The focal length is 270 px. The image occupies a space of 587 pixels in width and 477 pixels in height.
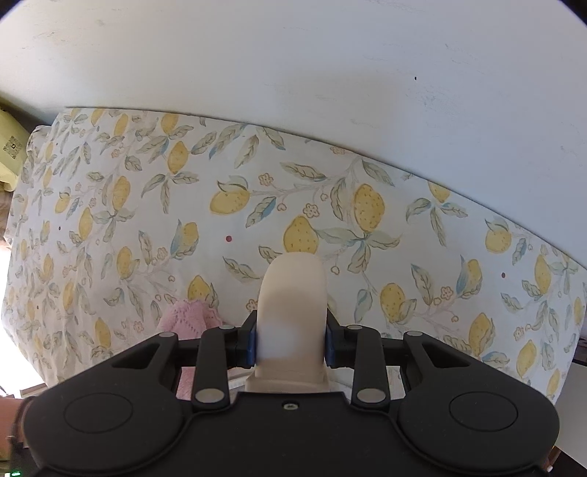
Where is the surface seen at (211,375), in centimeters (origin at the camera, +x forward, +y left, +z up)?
(6.5, 2.0, -3.1)

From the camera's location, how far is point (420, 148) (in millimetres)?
212

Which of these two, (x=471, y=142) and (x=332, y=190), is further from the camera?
(x=332, y=190)

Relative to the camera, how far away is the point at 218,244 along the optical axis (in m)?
0.273

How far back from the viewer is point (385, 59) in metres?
0.132

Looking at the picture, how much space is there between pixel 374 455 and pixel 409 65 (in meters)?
0.189

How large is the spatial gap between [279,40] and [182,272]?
0.237m

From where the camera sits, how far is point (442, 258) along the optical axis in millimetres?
243

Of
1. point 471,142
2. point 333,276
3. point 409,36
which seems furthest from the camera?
point 333,276

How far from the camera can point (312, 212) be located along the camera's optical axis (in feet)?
0.871

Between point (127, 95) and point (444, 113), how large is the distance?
0.374 meters

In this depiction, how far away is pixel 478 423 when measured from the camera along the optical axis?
0.133 ft

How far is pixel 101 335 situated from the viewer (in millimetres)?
282

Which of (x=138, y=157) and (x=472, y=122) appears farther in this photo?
(x=138, y=157)

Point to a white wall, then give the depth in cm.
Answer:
[294,73], 17.9 cm

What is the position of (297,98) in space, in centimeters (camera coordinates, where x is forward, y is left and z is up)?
(21.0, -0.7, 13.7)

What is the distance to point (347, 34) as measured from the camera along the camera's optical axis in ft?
0.401

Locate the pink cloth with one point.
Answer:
(189, 317)

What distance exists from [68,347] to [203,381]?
0.391 m
